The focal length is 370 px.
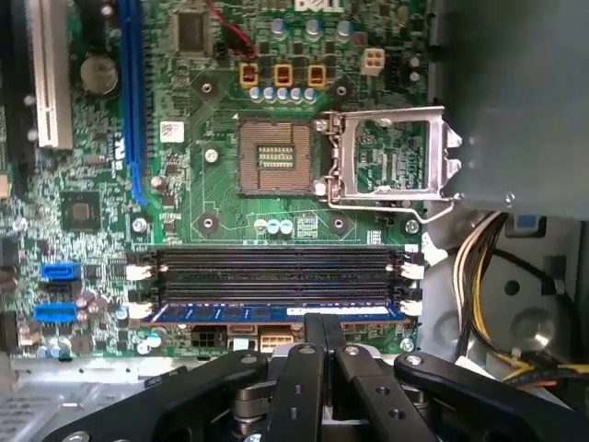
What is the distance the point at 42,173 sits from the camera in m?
0.202

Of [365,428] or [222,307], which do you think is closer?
[365,428]

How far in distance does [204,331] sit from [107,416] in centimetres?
12.1

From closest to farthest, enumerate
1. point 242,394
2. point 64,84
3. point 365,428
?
point 365,428 → point 242,394 → point 64,84

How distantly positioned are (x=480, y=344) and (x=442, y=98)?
15.3cm

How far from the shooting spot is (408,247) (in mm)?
214

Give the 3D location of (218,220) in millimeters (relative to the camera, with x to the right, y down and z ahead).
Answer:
(-44, -3, 208)

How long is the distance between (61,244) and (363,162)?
0.179 m

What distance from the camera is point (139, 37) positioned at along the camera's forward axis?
0.634 ft

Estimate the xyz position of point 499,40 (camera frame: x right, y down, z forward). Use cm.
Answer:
(8.8, -8.0, 15.5)

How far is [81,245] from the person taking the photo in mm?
207

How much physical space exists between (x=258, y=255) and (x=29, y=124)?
0.469 feet

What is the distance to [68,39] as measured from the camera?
192 mm

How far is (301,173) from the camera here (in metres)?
0.206

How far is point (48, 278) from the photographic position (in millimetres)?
203

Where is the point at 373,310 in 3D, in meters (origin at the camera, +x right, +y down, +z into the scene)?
(0.042, 0.046, 0.194)

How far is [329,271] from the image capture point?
8.23 inches

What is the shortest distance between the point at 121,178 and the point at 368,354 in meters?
0.165

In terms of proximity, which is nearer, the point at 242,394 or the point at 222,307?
the point at 242,394

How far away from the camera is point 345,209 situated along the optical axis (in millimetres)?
211

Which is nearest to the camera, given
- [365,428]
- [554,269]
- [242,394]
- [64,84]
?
[365,428]

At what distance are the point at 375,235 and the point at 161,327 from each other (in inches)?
5.42

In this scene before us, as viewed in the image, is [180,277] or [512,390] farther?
[180,277]
